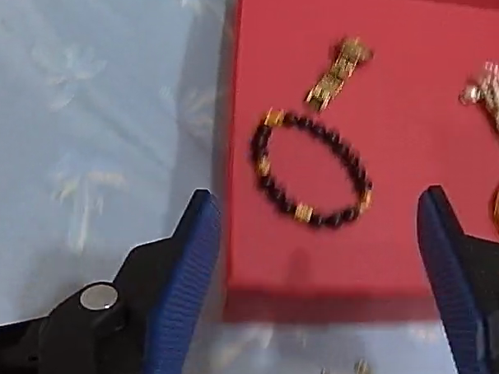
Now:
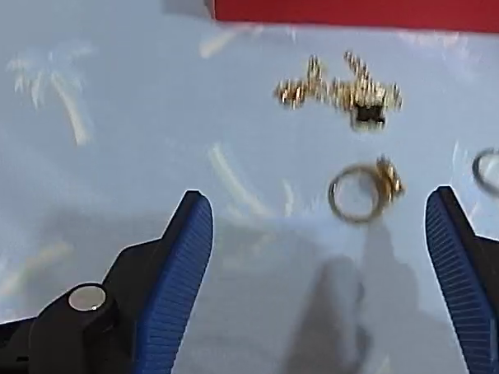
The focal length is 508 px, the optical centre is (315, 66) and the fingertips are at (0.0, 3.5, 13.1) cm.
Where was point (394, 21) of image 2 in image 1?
[406, 314]
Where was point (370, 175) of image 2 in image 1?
out of view
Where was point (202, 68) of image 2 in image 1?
out of view
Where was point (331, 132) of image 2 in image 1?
out of view
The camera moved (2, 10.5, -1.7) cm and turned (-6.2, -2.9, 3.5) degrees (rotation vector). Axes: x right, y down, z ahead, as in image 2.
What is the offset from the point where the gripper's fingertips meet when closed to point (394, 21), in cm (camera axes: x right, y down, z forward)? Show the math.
Same point in image 1: (406, 314)
Lens distortion: too large to triangulate
Estimated depth ≈ 22.1 cm
Right of the camera = (x − centre x) × depth ÷ focal length = (394 − 315) × 22.1 ÷ 508 = 3.4 cm
Down from the camera = (y − centre y) × depth ÷ focal length = (21 − 66) × 22.1 ÷ 508 = -2.0 cm
From the fingertips = (right, down, depth) − fingertips = (3.4, -2.0, 22.1) − (0.0, 3.5, 13.1) = (3.4, -5.5, 9.0) cm
Is that point where the fingertips would close? no
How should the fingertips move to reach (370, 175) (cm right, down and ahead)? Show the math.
Same point in image 1: out of view, so can't triangulate
Estimated depth ≈ 17.1 cm
Right of the camera = (x − centre x) × depth ÷ focal length = (370 − 315) × 17.1 ÷ 508 = 1.9 cm
Down from the camera = (y − centre y) × depth ÷ focal length = (175 − 66) × 17.1 ÷ 508 = 3.7 cm
From the fingertips = (right, down, depth) − fingertips = (1.9, 3.7, 17.1) − (0.0, 3.5, 13.1) = (1.9, 0.2, 4.0) cm
Is that point where the fingertips would close? no
